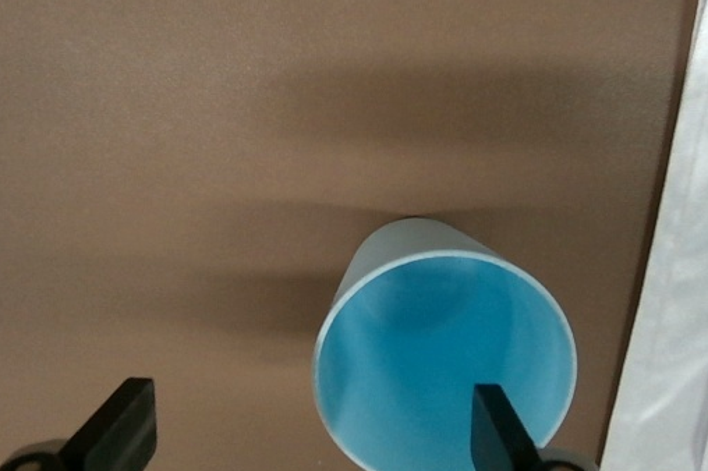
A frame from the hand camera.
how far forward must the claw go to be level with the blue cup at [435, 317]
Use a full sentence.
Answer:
The blue cup at [435, 317] lies ahead of the gripper tips, along the gripper axis, by 7.5 cm.
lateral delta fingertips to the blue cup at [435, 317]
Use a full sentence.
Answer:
Centering the tool tip on the blue cup at [435, 317] calls for a sideways translation of 4.9 cm to the right.
